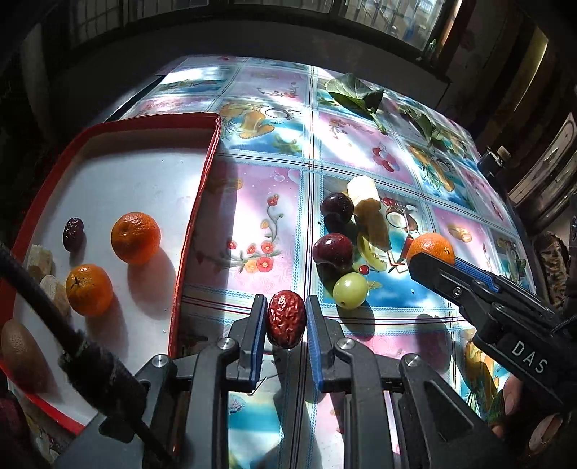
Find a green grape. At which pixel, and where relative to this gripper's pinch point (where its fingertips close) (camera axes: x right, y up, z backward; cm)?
(350, 290), offset (4.2, 0.4, -0.7)

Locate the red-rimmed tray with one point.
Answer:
(197, 202)

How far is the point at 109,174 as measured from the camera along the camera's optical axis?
0.561 ft

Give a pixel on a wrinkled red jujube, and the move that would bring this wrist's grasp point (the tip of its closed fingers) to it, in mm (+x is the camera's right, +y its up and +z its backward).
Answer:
[286, 319], offset (0, -2, 26)

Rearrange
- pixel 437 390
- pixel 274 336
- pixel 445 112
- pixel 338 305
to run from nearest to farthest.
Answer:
pixel 437 390 < pixel 274 336 < pixel 338 305 < pixel 445 112

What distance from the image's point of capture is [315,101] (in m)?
0.310

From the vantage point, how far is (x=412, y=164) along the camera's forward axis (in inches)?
10.39

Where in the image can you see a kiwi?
(18, 348)

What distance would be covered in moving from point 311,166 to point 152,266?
172 millimetres

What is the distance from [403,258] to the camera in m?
0.181

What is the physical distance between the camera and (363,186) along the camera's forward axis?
179mm

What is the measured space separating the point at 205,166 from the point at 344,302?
0.139m

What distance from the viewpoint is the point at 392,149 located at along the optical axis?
27.1 centimetres

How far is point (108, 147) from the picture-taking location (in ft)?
0.612

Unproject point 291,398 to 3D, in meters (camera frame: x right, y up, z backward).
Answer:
(0.004, -0.097, -0.114)

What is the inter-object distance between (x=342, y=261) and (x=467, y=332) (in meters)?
0.163

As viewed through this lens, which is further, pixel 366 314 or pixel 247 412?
pixel 366 314

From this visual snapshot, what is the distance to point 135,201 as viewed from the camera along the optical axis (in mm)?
161

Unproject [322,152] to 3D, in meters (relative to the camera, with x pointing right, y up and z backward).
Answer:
(0.041, 0.103, -0.233)

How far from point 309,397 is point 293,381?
1.6cm

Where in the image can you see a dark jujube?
(73, 233)

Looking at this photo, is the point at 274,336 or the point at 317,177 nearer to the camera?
the point at 274,336
